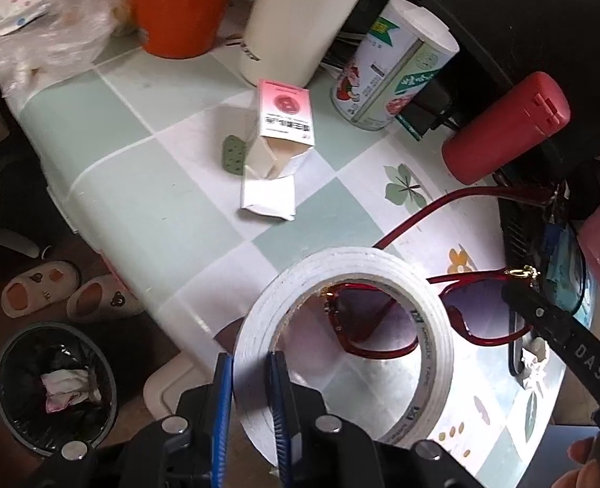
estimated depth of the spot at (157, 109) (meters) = 0.221
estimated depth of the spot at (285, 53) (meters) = 0.227
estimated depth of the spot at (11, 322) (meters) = 0.637
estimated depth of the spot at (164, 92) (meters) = 0.229
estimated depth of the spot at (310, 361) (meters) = 0.202
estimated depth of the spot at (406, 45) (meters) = 0.205
